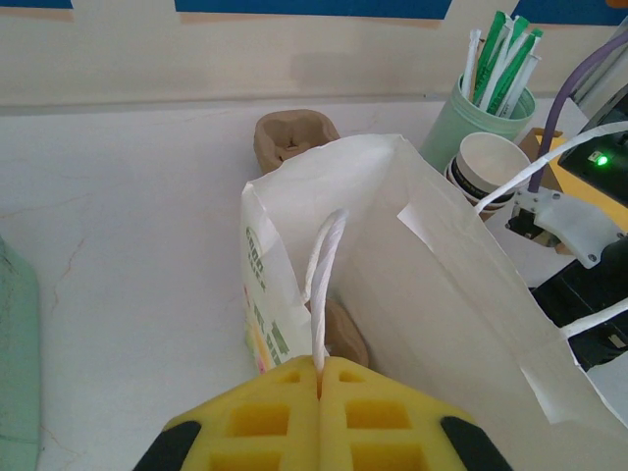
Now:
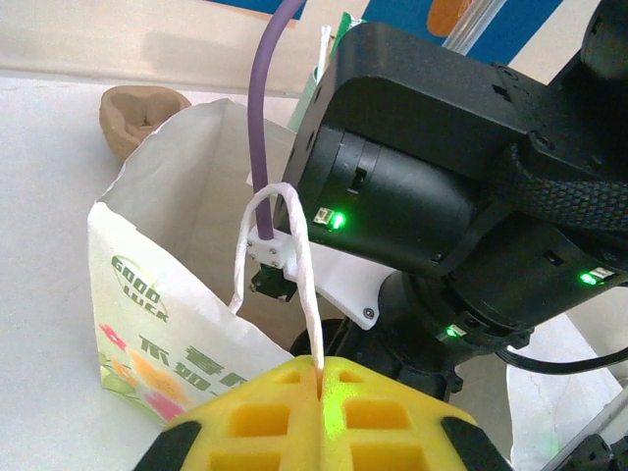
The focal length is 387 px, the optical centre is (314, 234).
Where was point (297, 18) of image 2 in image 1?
[441, 17]
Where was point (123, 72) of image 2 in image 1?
[272, 92]
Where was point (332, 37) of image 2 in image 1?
[481, 41]
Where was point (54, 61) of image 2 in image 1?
[218, 89]
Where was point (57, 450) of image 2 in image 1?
hidden
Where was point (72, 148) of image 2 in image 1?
[231, 170]
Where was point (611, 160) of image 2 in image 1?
out of view
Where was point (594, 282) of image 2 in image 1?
out of view
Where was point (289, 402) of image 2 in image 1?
on the gripper
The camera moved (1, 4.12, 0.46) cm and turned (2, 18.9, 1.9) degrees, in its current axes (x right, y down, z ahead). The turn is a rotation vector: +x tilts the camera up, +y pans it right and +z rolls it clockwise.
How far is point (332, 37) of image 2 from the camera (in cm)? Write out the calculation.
In image 1: (481, 41)
Lens distortion: small
Corrected for the turn = (481, 41) rotated by (-2, -18.9, -1.9) degrees = (337, 69)
Parallax in y = 69 − 37 = 32 px
Pixels from centre = 69 − 234 = -165 px
Depth = (focal length × move down − pixels from centre × move ahead) / parallax = (387 × 4.12 − (-165) × 0.46) / 32 = (1594.44 − (-75.9)) / 32 = 1670.34 / 32 = 52.2 cm
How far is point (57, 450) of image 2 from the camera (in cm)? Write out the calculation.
In image 1: hidden, so can't triangulate
Depth ≈ 30.5 cm
